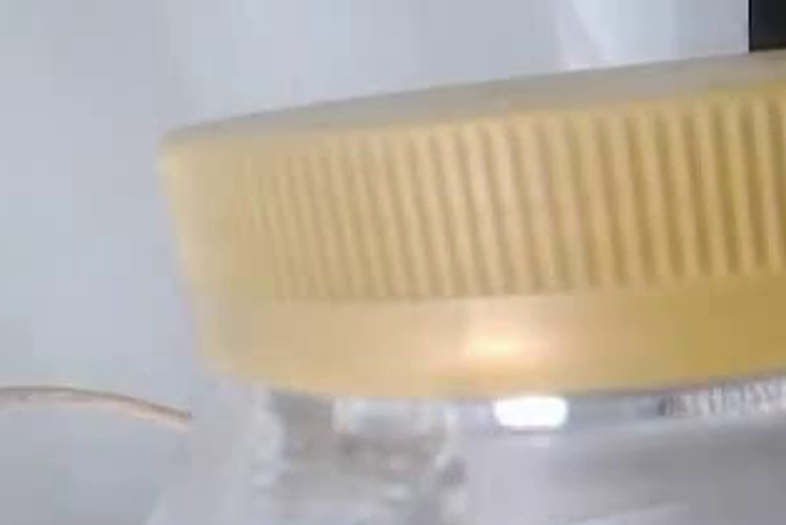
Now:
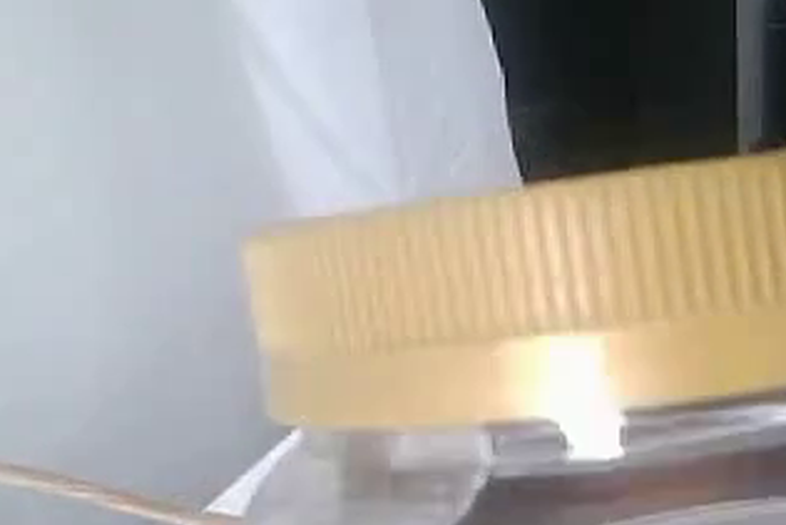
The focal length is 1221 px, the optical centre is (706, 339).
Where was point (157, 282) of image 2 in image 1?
hidden
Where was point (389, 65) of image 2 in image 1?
[683, 40]
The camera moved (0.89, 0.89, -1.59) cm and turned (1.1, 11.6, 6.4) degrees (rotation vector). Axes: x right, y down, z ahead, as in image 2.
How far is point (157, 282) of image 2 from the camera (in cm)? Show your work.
Same point in image 1: hidden, so can't triangulate
Estimated depth ≈ 65.5 cm
